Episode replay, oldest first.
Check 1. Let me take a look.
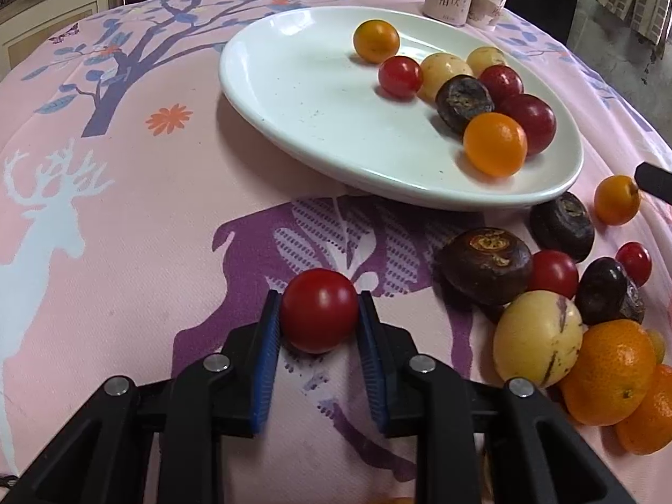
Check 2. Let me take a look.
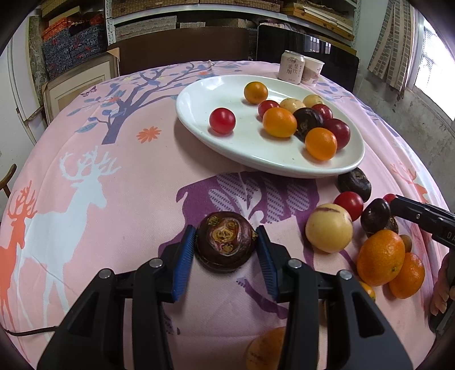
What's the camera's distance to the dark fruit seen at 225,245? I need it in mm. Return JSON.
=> {"result_mm": 104}
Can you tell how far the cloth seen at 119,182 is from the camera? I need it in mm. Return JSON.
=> {"result_mm": 155}
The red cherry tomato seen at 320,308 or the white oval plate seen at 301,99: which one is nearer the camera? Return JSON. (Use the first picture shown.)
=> {"result": "red cherry tomato"}
